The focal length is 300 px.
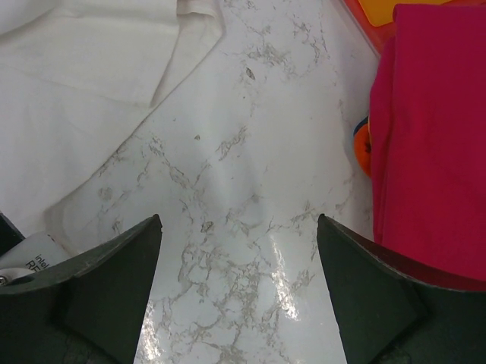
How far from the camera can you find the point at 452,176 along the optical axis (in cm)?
21.1

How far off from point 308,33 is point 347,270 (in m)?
0.260

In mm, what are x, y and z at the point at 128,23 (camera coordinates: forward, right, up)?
(287, -110, 156)

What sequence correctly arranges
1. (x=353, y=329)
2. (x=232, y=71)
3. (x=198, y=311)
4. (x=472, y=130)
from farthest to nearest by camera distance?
(x=232, y=71), (x=198, y=311), (x=472, y=130), (x=353, y=329)

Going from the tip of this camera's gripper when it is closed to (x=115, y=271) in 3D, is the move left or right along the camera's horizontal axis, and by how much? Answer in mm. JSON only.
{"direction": "left", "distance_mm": 39}

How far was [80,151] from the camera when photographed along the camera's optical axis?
0.269m

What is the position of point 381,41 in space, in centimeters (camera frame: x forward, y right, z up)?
(27.4, 13.1, 13.2)

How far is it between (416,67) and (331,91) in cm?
8.6

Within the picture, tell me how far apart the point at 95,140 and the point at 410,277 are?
0.271m

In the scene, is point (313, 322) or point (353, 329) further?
point (313, 322)

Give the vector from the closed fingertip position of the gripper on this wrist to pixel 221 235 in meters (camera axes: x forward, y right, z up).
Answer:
(0.115, -0.016, -0.026)

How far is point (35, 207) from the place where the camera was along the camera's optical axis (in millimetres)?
260

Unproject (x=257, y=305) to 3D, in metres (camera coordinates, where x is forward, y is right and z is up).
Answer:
(0.258, 0.013, -0.107)

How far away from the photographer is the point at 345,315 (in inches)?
4.37

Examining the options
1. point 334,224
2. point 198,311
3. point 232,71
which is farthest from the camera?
point 232,71

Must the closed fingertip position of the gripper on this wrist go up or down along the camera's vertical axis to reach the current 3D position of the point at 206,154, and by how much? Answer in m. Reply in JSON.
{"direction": "up", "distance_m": 0.046}

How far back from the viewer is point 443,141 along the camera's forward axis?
0.690ft

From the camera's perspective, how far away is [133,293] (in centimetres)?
11.2

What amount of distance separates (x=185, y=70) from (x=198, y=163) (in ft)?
0.302

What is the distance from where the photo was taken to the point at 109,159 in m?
0.269

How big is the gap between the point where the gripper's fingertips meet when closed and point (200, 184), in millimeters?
127

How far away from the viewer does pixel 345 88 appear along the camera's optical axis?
0.287m

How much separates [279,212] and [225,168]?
0.208 ft

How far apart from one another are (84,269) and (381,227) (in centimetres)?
21.7

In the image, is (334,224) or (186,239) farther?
(186,239)

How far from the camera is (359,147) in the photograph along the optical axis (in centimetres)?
25.9

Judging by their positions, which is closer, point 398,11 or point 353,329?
point 353,329
